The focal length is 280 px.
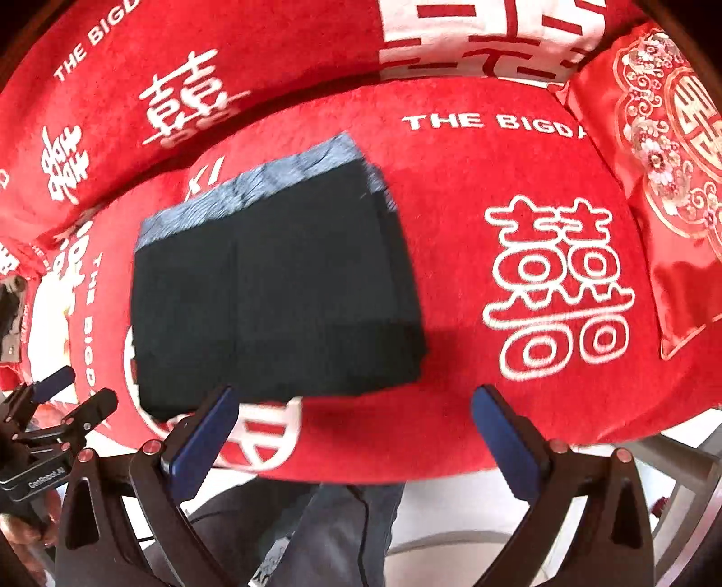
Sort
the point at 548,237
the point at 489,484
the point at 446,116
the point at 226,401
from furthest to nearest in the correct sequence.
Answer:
the point at 489,484 > the point at 446,116 > the point at 548,237 > the point at 226,401

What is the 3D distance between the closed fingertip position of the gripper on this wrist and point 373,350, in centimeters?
3.9

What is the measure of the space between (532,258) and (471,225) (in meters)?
0.066

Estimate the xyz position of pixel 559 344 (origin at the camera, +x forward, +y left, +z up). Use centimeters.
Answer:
(20.4, -18.8, -3.4)

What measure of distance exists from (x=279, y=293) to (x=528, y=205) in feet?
0.804

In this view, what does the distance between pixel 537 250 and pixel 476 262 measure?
0.065 m

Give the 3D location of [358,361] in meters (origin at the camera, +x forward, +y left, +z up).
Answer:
(0.166, -0.002, -0.032)

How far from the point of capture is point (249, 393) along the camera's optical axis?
0.604 ft

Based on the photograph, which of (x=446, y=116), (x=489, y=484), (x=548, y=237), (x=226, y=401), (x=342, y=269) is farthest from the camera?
(x=489, y=484)

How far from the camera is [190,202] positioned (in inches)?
8.54

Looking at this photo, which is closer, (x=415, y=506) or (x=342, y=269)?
(x=342, y=269)

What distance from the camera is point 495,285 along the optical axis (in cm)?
22.1

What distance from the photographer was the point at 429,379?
0.227 metres

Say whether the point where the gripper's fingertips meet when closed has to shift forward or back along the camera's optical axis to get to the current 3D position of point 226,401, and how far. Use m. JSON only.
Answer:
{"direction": "back", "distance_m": 0.025}

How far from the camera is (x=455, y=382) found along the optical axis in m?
0.222

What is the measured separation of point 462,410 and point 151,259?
0.325 metres

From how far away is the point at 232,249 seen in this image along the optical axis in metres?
0.201

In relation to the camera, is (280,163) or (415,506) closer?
(280,163)

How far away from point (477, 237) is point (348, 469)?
25.9cm

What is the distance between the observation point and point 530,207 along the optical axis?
22.3 centimetres

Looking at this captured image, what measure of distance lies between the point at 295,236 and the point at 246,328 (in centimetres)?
7.3

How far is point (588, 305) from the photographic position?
0.653ft

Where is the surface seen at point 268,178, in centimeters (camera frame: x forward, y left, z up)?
(20.3, 7.1, 10.6)

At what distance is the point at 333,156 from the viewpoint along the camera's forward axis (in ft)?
0.601

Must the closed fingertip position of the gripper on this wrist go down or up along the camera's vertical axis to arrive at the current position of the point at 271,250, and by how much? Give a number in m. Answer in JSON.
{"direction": "up", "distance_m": 0.078}

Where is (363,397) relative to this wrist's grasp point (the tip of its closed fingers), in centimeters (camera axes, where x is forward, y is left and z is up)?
(10.7, -0.7, -4.2)

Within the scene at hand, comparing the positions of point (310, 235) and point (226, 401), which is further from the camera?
point (310, 235)
